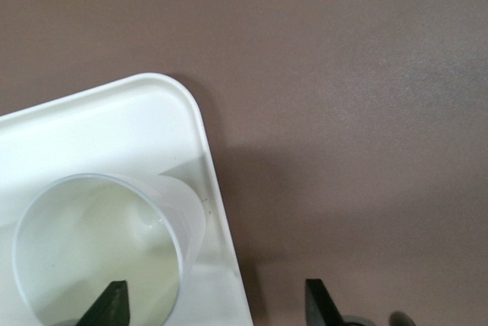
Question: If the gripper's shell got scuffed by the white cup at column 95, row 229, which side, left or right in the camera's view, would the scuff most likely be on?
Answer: left

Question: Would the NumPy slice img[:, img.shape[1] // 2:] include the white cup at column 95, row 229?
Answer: no

